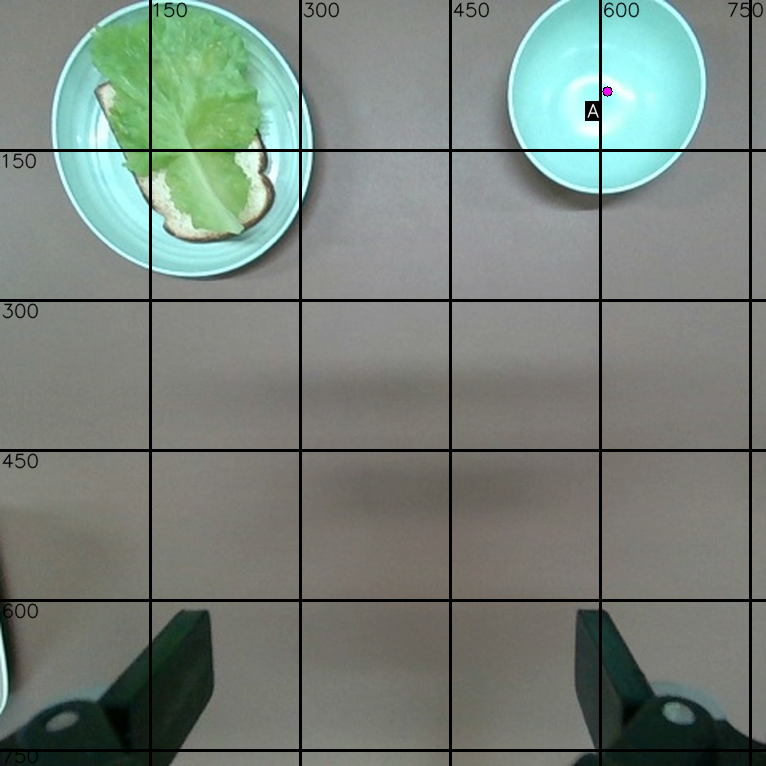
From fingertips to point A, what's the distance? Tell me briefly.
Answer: From the fingertips, the distance to point A comes to 43.6 cm.
